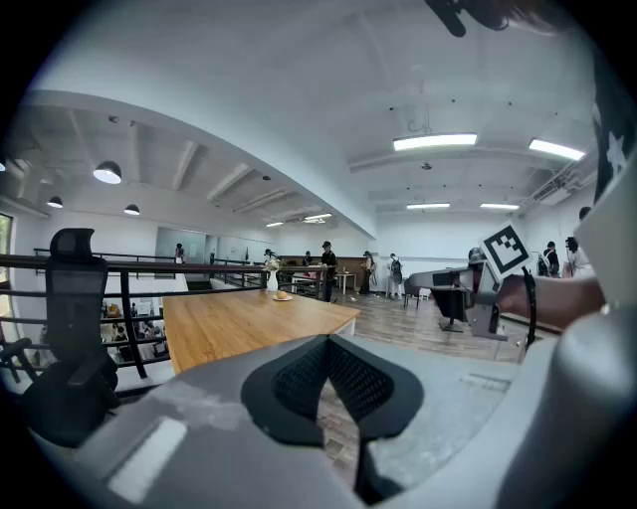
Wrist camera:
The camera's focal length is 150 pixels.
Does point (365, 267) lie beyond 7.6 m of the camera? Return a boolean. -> false
